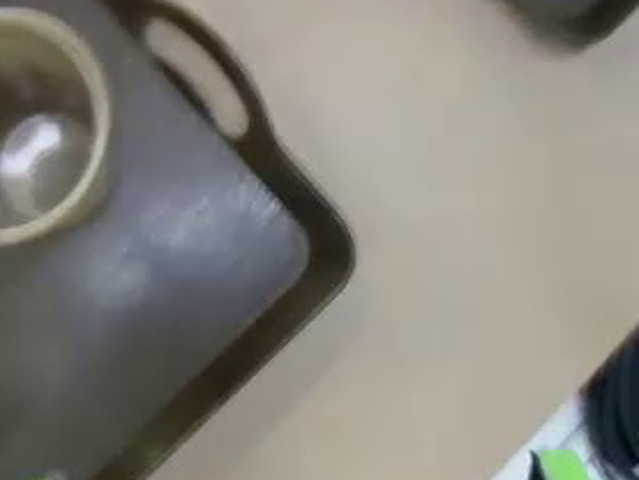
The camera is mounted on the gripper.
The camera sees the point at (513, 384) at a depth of 20.1 inches.
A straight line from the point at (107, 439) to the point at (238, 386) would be 3.5 inches long.
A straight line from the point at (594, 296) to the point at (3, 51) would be 15.0 inches long.
